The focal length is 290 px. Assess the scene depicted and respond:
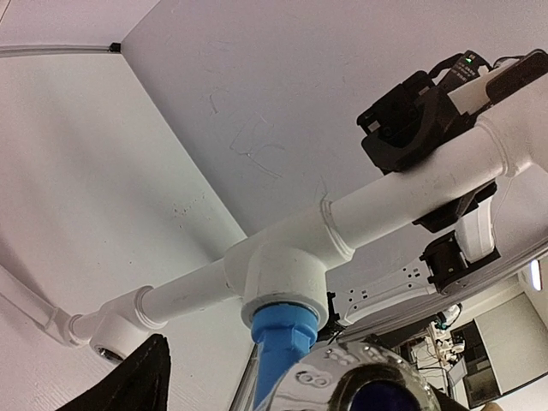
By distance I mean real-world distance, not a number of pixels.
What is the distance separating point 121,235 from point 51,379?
9.37 inches

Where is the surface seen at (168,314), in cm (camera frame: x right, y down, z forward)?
(-6.7, 7.8, 18.1)

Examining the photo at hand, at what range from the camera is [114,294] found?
1.147 ft

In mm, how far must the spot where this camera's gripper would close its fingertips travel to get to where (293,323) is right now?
15

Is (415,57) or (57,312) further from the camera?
(415,57)

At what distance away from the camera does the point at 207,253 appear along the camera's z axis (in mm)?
557

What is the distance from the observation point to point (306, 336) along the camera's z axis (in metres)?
0.105

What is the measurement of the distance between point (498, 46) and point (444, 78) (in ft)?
1.484

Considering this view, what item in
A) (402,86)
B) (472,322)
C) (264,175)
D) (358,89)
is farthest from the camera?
(472,322)

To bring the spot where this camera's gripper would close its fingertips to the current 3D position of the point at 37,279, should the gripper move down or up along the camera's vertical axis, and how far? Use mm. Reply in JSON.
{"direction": "down", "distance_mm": 43}

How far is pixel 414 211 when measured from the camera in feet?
0.383

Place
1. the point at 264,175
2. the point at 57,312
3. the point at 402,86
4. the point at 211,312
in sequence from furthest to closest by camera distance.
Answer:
1. the point at 264,175
2. the point at 211,312
3. the point at 57,312
4. the point at 402,86

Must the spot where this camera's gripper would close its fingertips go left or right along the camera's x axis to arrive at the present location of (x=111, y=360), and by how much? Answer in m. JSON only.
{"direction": "left", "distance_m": 0.124}

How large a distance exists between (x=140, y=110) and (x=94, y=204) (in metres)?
0.288

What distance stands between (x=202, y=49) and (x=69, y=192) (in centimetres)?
42.9

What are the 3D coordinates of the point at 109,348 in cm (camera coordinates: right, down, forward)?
(-11.4, 10.8, 17.1)

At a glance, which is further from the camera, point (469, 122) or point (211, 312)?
point (211, 312)

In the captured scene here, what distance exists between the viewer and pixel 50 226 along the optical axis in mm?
312

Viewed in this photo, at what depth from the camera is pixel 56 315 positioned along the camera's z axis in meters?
0.258

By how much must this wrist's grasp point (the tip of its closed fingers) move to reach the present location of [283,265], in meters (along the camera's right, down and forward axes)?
(0.007, -0.024, 0.030)

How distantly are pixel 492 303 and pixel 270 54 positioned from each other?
20.271 feet

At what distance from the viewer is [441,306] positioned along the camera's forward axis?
0.668 metres

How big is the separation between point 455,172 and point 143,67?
2.388ft

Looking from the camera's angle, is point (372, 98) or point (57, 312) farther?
point (372, 98)

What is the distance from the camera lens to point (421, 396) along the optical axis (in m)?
0.053

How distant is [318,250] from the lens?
5.18 inches

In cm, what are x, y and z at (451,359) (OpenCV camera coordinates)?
(175.6, 150.7, 210.0)
